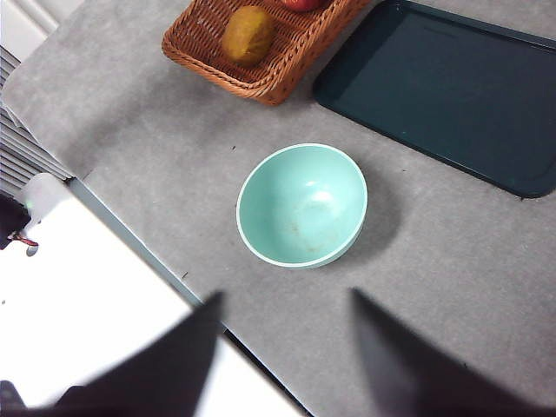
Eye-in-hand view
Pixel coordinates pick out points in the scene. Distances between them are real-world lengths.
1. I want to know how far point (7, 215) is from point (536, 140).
59.4 cm
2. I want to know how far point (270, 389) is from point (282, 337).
4.4 cm
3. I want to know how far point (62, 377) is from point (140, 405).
42.3 cm
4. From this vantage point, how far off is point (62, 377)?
40.8 cm
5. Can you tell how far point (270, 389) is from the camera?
34.2 cm
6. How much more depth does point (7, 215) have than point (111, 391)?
42.2 cm
